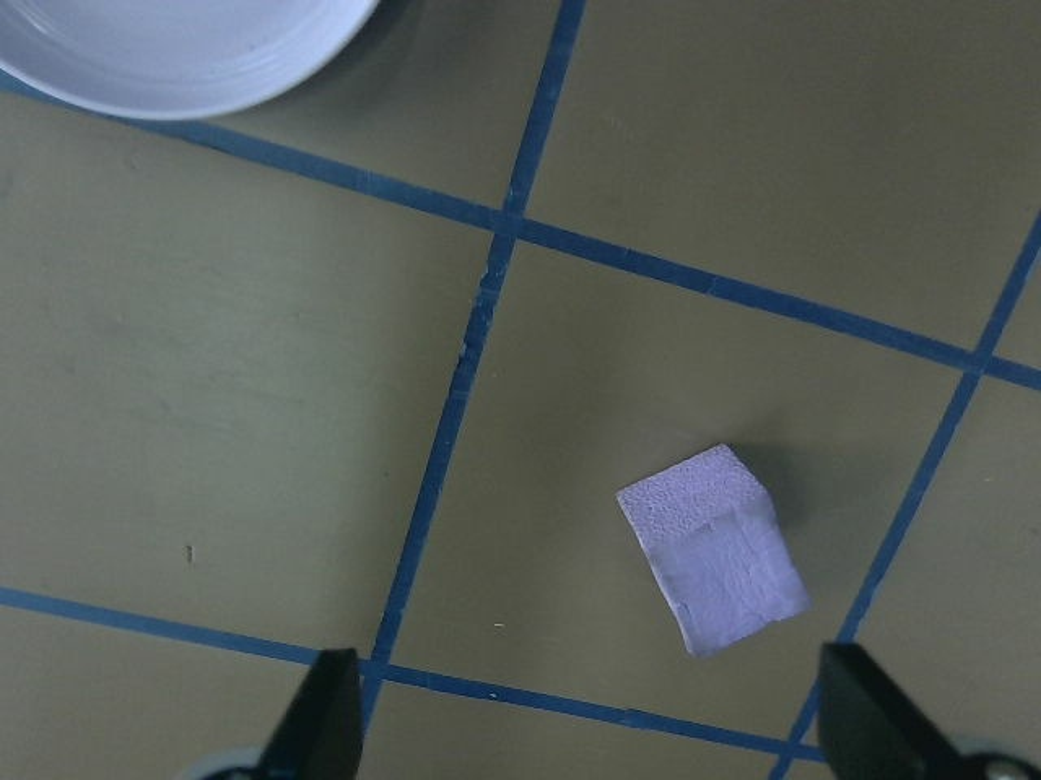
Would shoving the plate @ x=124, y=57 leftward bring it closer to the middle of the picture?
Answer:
no
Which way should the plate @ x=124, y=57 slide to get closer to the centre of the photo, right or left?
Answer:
right
